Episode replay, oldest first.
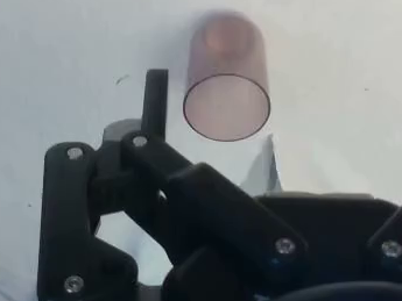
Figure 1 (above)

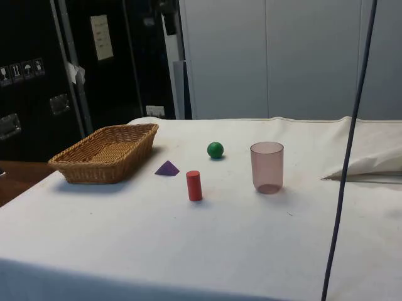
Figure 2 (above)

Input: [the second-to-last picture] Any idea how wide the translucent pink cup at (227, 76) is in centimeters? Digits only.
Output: 6.7
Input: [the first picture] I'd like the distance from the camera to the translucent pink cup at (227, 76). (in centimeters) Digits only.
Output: 53.2
